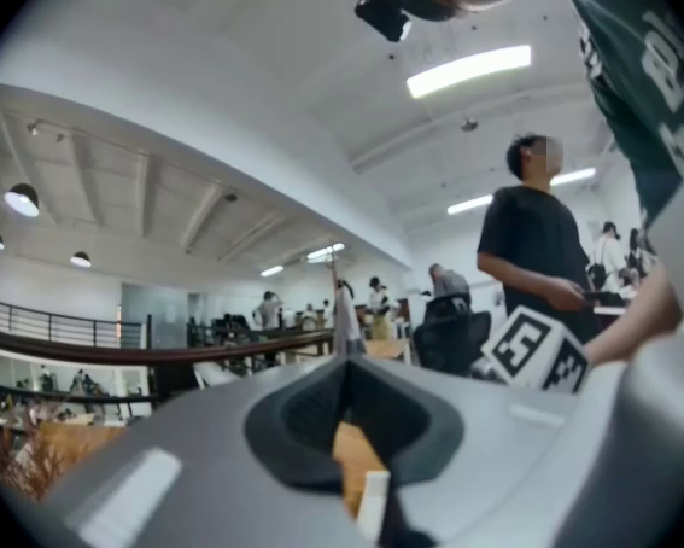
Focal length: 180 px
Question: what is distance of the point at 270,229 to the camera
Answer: The depth is 4.2 metres.

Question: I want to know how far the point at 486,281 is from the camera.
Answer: Its depth is about 3.5 metres.

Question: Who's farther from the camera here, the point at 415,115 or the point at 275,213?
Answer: Looks like the point at 275,213.

